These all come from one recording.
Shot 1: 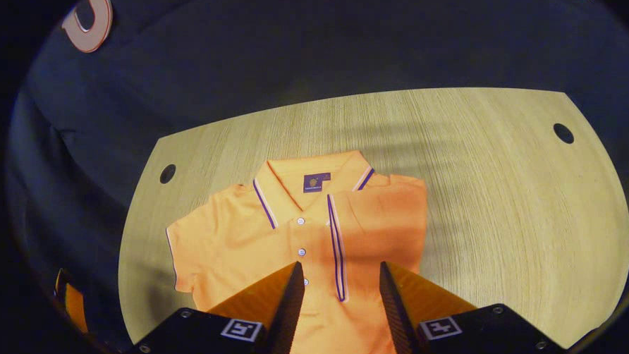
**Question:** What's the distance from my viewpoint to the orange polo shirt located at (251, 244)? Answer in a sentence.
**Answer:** I'd say 284mm.

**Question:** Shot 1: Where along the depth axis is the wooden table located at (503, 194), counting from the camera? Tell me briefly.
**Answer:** About 223mm.

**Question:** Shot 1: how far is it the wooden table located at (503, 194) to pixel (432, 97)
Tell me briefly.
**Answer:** Around 233mm, point to point.

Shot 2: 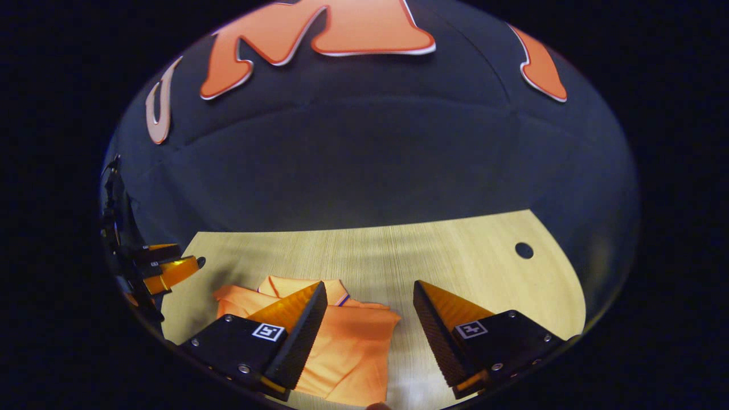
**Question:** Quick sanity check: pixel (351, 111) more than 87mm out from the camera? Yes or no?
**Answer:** Yes.

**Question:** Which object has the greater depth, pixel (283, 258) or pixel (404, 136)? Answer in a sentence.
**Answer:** Pixel (283, 258) is the more distant one.

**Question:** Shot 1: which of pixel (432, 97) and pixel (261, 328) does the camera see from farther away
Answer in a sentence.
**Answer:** Pixel (432, 97) is the more distant one.

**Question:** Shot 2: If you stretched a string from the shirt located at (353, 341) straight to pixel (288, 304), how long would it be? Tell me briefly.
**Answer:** Straight line: 159mm.

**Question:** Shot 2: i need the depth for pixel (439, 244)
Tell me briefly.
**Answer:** Approximately 335mm.

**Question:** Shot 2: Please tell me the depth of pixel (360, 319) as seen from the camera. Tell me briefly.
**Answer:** Approximately 219mm.

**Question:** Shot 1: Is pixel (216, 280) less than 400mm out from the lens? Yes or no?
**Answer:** Yes.

